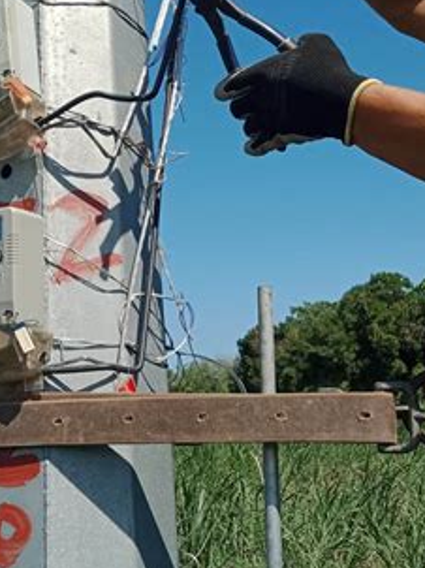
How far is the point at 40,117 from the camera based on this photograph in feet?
4.48

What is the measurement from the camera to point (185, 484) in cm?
430

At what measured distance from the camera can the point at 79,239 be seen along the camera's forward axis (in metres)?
1.38

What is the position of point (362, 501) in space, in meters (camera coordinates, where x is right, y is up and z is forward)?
(0.65, -0.94, 4.37)

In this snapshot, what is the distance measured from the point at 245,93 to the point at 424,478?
14.0ft

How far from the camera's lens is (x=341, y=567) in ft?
13.1

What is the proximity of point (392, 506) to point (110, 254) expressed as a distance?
363 cm

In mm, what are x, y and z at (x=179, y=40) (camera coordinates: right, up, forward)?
(-50, 371, 1529)

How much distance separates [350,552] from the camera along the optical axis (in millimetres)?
4155

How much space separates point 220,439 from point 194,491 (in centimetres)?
305

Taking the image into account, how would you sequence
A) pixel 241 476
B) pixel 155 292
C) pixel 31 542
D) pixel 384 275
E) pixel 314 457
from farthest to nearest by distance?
pixel 384 275 → pixel 314 457 → pixel 241 476 → pixel 155 292 → pixel 31 542

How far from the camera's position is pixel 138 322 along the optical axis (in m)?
1.43

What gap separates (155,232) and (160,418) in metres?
0.34

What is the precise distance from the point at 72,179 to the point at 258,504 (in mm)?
3244

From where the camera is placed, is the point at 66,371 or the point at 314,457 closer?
the point at 66,371

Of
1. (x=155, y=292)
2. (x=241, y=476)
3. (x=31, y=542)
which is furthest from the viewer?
(x=241, y=476)

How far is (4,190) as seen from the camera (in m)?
1.41

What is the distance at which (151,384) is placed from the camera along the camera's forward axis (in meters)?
1.48

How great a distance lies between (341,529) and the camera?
4.27m

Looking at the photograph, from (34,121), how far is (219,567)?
114 inches

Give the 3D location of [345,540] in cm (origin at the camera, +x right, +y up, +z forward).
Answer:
(53, -103, 406)

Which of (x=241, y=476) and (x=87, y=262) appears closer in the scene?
(x=87, y=262)
